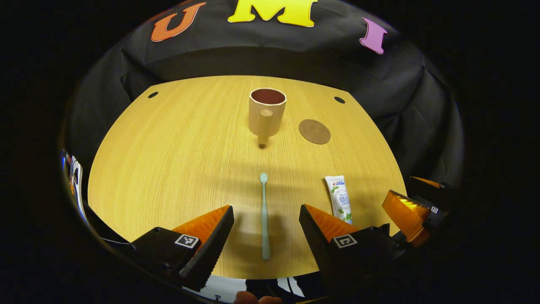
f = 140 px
(1) Please report the distance between the lens and the pale green toothbrush seen at x=264, y=215. Round it. Write numbers in words.
Solution: twenty centimetres
(2) Please report the distance between the lens and the wooden desktop seen at x=177, y=160. Round it. Write numbers in words.
Solution: twenty-four centimetres
(3) Please report the distance between the lens and the round brown coaster seen at x=314, y=131. Round it. Write numbers in words.
Solution: thirty-five centimetres
(4) Please report the distance between the lens and the toothpaste tube seen at x=341, y=204. Round it. Write numbers in words.
Solution: twenty centimetres
(5) Please report the distance between the lens and the beige cup seen at x=266, y=111. Round it. Write numbers in words.
Solution: twenty-three centimetres
(6) Please report the distance between the lens and pixel x=283, y=198. Round it. Write numbers in words.
Solution: twenty-three centimetres
